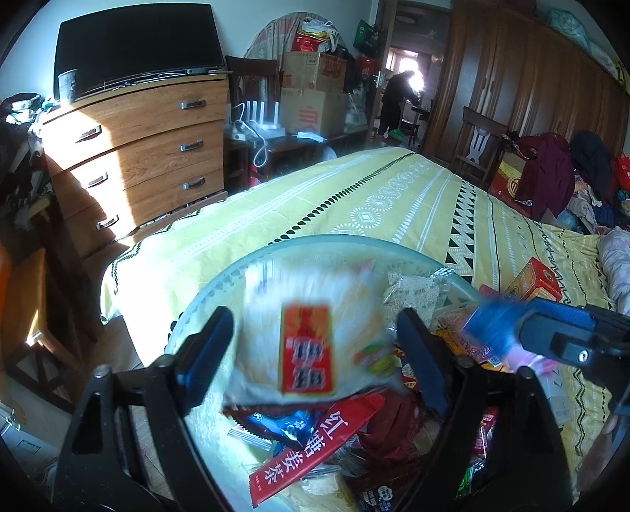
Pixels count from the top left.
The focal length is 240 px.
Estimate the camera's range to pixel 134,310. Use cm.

26.7 cm

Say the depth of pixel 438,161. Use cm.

169.0 cm

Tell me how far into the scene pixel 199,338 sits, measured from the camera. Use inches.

3.2 in

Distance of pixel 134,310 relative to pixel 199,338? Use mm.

284 mm

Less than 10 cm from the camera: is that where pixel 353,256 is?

Nope

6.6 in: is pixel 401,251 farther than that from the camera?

Yep

